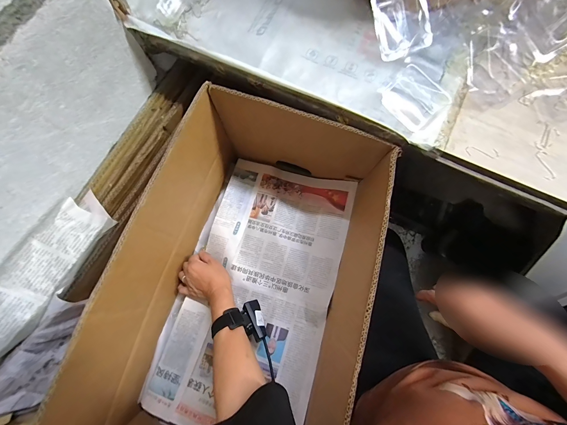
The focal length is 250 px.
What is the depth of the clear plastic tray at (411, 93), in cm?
35.3
